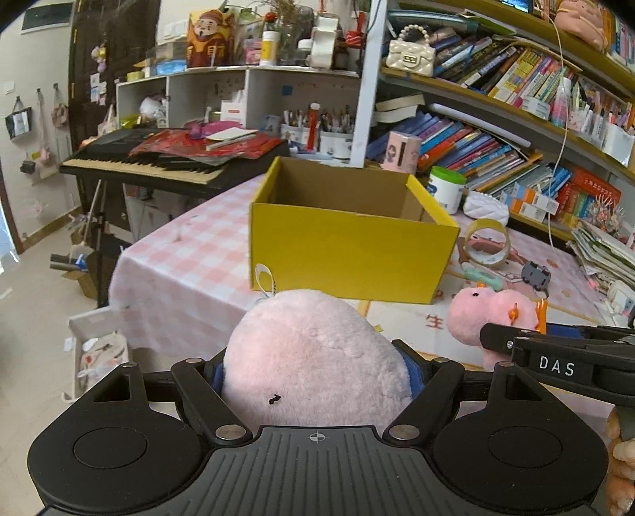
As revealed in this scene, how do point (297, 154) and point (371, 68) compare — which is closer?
point (371, 68)

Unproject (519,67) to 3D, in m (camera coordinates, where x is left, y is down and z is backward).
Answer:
(-0.557, -0.576, -0.529)

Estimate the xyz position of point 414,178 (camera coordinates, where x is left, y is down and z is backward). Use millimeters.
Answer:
(-161, -163, -469)

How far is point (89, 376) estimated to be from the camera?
849 mm

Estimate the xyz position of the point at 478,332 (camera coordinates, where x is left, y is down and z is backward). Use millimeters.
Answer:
(-116, 43, -192)

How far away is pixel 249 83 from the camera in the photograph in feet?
2.681

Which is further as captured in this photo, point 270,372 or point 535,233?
point 535,233

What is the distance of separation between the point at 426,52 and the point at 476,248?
0.511m

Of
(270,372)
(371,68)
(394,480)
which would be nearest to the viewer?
(394,480)

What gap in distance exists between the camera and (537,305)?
0.177m

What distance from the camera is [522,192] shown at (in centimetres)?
67.2

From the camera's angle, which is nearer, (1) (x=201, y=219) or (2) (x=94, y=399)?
(2) (x=94, y=399)

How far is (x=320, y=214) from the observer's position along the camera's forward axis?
0.305m

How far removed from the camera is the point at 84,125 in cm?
149.2

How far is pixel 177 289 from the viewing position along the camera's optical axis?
370 mm

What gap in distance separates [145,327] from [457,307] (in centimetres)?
50.7

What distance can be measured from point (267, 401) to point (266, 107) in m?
1.094

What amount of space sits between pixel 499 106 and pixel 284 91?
793 millimetres

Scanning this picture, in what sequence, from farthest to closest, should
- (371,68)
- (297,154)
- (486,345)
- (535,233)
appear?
(297,154)
(535,233)
(371,68)
(486,345)

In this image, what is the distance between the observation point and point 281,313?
0.112 meters

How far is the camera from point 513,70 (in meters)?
0.542

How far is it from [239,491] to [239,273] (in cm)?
36.5

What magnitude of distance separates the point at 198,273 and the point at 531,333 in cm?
37.7
